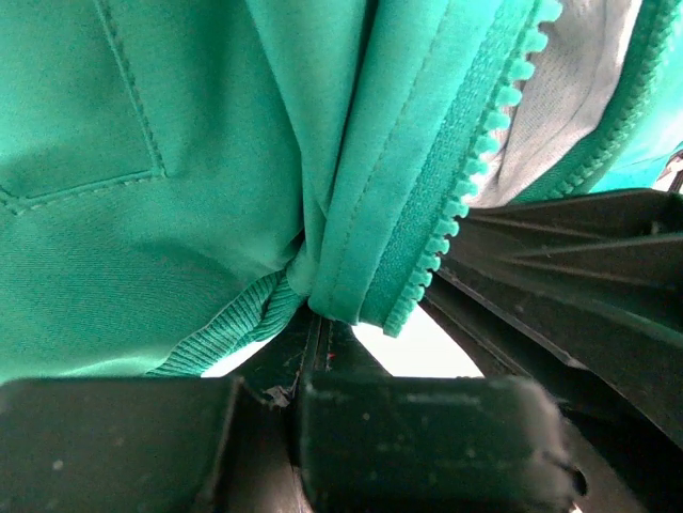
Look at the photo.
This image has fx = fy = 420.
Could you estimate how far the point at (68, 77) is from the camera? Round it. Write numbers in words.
three inches

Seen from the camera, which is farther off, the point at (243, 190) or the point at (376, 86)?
the point at (243, 190)

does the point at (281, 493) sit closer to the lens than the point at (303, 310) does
yep

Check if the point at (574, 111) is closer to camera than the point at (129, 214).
nope

